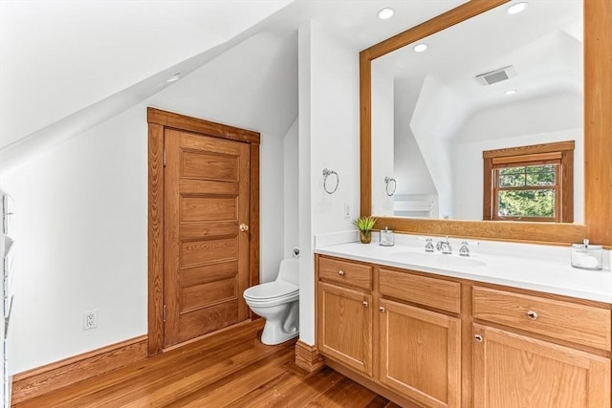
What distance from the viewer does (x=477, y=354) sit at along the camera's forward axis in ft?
4.28

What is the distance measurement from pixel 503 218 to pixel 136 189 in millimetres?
2462

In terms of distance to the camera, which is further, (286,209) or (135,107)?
(286,209)

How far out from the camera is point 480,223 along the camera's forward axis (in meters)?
1.83

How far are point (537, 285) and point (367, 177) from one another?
138 centimetres

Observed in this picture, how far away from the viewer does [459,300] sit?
1.37m

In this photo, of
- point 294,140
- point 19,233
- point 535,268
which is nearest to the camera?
point 535,268

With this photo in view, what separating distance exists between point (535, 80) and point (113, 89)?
2.18m

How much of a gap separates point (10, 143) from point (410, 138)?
7.33 feet

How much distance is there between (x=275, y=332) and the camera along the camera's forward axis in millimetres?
2393

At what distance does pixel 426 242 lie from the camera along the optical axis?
6.59ft

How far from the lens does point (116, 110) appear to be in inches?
71.4

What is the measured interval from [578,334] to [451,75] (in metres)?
1.67

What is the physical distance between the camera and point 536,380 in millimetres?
1148

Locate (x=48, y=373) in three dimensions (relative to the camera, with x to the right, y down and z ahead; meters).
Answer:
(-1.54, 1.01, 1.75)

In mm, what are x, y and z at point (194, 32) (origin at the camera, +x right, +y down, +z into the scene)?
(-537, -826, 1416)

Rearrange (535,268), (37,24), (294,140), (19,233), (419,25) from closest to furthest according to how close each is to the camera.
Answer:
(37,24) → (535,268) → (19,233) → (419,25) → (294,140)

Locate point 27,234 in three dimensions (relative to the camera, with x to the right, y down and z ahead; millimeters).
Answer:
(-1615, 177, 1700)

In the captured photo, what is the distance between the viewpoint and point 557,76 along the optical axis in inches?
63.6

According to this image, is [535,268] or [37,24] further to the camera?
[535,268]

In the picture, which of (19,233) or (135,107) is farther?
(135,107)

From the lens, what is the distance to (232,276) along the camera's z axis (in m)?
2.76

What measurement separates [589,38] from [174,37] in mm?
2026
